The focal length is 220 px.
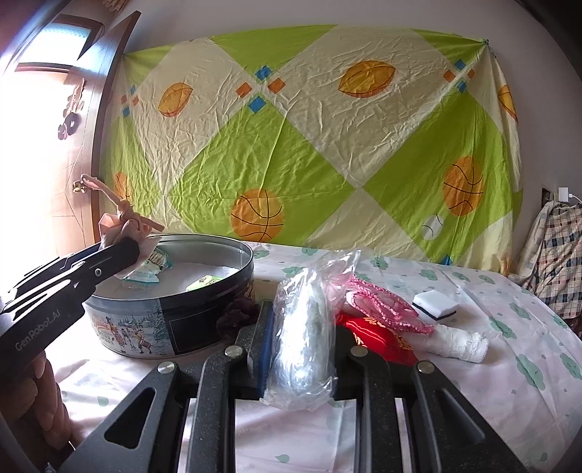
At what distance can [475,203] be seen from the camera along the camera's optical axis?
1.431ft

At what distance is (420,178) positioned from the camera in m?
0.468

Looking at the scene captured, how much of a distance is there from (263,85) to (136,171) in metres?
0.506

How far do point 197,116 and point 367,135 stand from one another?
18.31 inches

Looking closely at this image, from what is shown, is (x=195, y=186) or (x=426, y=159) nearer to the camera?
(x=426, y=159)

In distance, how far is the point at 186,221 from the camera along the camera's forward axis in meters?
0.617

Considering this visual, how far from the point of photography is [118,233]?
121 millimetres

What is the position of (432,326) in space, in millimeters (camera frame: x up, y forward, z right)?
(-82, 199, 151)

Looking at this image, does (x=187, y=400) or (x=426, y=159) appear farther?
(x=426, y=159)

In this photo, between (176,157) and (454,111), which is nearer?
(454,111)

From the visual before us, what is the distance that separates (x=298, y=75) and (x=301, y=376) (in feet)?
1.990

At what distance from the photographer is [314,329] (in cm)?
8.3

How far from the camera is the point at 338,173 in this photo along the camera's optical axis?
19.45 inches

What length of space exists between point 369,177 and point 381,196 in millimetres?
58

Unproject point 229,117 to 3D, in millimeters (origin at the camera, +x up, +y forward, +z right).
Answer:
(352, 498, -168)

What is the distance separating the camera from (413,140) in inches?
17.03

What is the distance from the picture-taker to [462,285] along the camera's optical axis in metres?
0.370

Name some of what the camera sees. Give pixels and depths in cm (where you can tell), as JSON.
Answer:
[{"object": "dark brown scrunchie", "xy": [236, 317], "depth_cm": 19.8}, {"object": "red embroidered pouch", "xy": [378, 338], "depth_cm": 15.1}, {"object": "pink lacy pouch", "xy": [386, 306], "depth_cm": 19.4}, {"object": "rolled white lace cloth", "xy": [460, 344]}, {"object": "cloud-print tablecloth", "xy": [509, 364]}]
